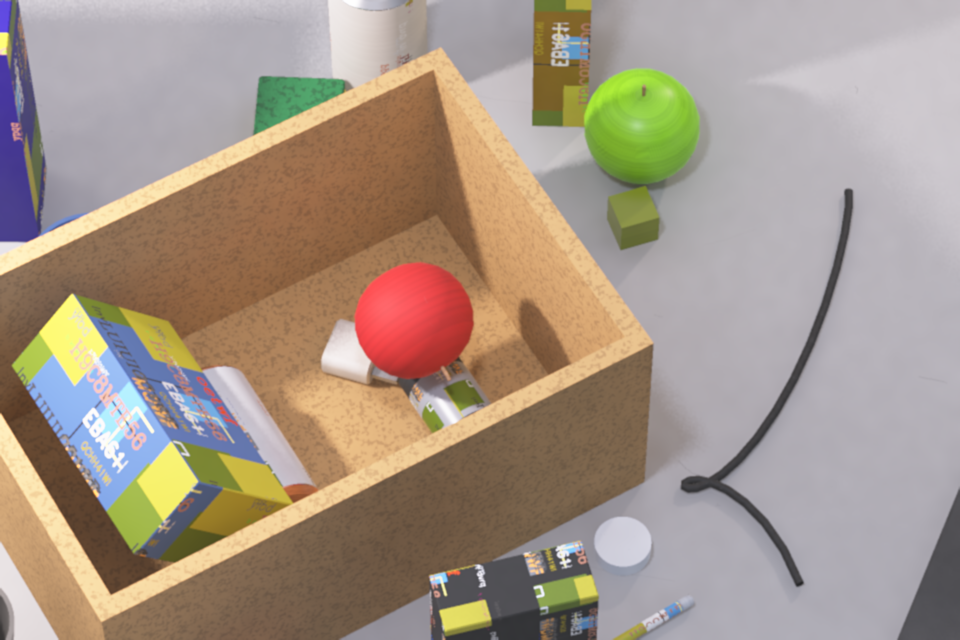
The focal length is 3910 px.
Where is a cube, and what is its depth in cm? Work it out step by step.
Pixel: (633, 218)
Edge pixels: (626, 192), (640, 244)
Span in pixels = √((640 − 626)² + (244 − 192)²) = 54 px
Real span ≈ 3.7 cm
Distance from the camera = focal length × real span ÷ span in pixels = 3910 × 3.7 ÷ 54 = 267.9 cm
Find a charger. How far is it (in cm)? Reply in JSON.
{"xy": [350, 357], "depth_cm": 256.3}
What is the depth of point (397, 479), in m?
2.353
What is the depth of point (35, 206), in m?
2.611
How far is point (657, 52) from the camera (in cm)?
272.3
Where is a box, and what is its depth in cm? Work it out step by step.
Pixel: (147, 429)
Edge pixels: (61, 306), (220, 539)
Span in pixels = √((220 − 61)² + (539 − 306)²) = 282 px
Real span ≈ 17.9 cm
Distance from the camera = focal length × real span ÷ span in pixels = 3910 × 17.9 ÷ 282 = 248.2 cm
